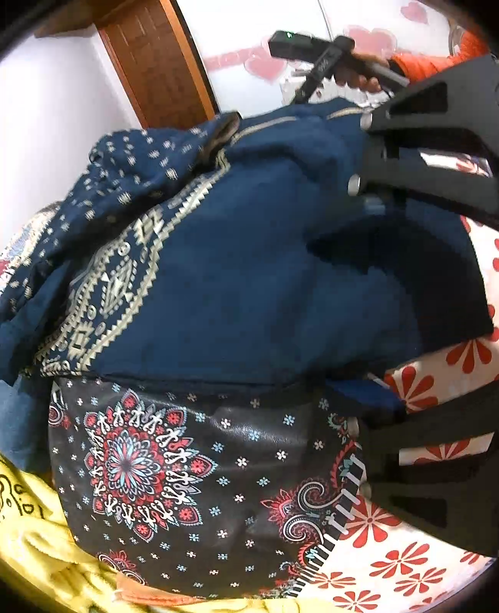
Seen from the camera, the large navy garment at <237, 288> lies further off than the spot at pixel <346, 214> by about 4.4 cm.
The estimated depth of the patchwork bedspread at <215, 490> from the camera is 10.0 cm.
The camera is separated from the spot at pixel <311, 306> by 10.6 cm.
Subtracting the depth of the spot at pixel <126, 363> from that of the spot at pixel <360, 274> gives -2.5 cm.
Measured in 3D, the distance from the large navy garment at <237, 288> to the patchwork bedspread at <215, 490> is 11.5 cm.
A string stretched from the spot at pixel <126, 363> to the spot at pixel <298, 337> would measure 10.2 cm.
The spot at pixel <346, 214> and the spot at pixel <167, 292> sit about 10.5 cm from each other.
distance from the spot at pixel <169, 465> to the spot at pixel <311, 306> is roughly 12.1 cm
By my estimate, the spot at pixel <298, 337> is 10.4 cm from the camera.
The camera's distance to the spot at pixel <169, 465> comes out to 11.0 cm.
